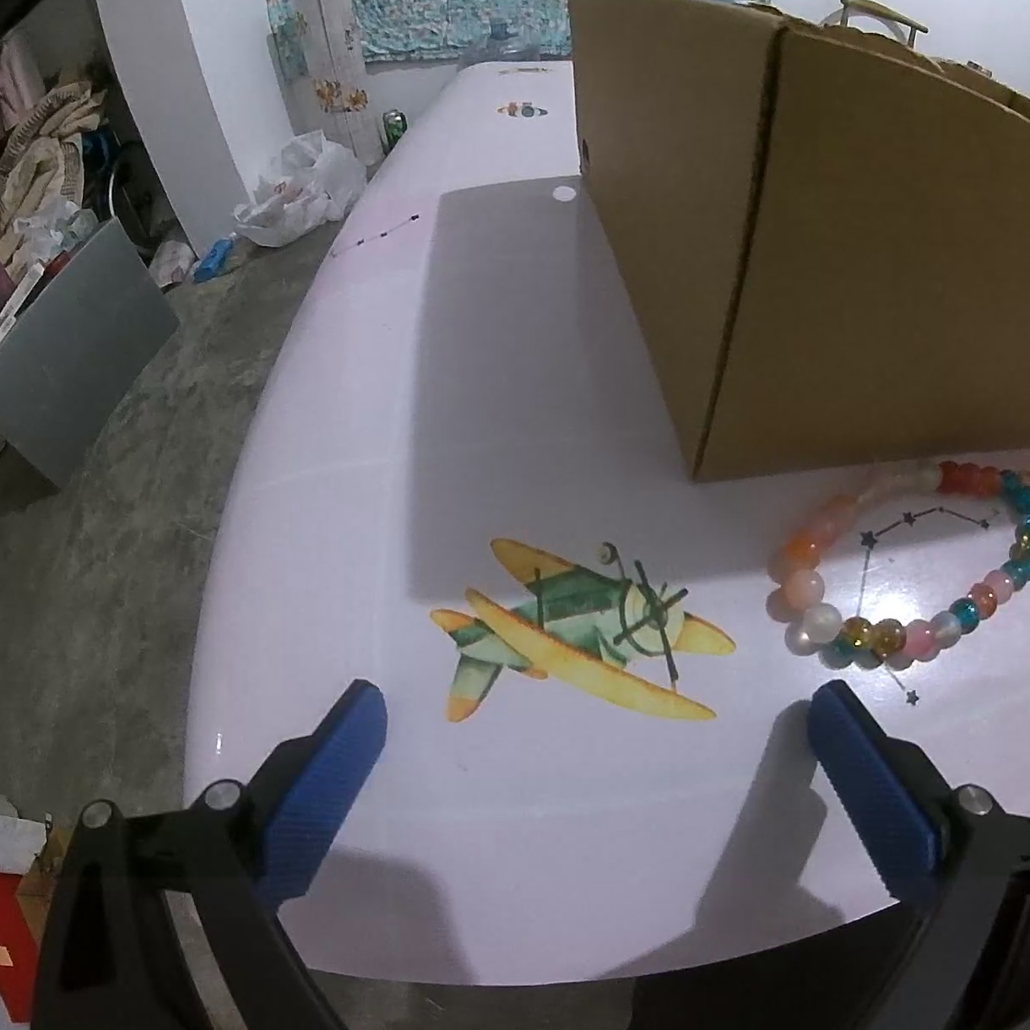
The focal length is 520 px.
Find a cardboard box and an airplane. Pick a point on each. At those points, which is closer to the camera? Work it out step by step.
Cardboard box: pixel (868, 255), depth ≈ 7.5 cm
Airplane: pixel (587, 625), depth ≈ 12.8 cm
Depths: 7.5 < 12.8
Closer: cardboard box
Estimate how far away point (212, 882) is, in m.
0.04
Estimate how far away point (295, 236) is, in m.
1.11
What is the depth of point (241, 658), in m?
0.12
